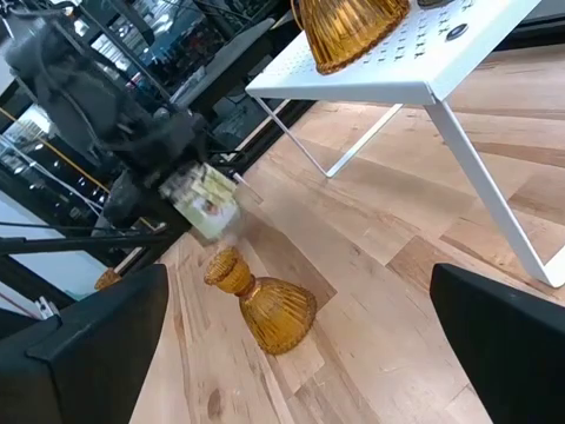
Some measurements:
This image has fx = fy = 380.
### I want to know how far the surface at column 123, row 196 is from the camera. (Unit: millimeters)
The surface at column 123, row 196 appears at a camera distance of 427 millimeters.

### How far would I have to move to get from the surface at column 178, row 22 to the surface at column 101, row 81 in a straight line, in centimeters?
Between the surface at column 178, row 22 and the surface at column 101, row 81, the distance is 312.6 centimeters.

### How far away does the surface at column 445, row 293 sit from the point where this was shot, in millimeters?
Relative to the camera, the surface at column 445, row 293 sits at a depth of 102 millimeters.

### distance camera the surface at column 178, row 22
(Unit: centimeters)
From the viewpoint of this photo, the surface at column 178, row 22 is 309.7 centimeters away.

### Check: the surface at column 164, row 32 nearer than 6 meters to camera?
Yes.

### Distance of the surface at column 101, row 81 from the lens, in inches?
The surface at column 101, row 81 has a depth from the camera of 15.3 inches.

